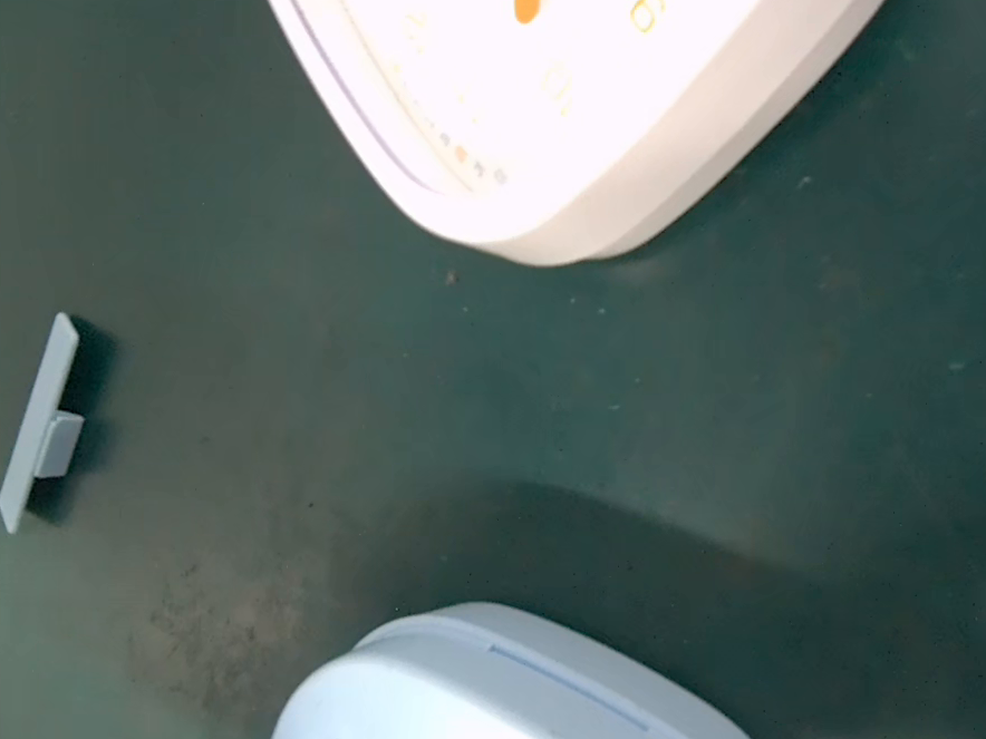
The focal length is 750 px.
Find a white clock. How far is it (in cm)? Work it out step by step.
Position in the image: (562, 6)
Endpoints: (291, 43), (848, 43)
Apparent size = 848 - 291 = 557 px
True size: about 8.7 cm
Distance = focal length * true size / apparent size = 750 * 8.7 / 557 = 11.7 cm
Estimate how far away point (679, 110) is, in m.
0.101
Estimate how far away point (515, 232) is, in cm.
10.9
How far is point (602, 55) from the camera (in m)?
0.105
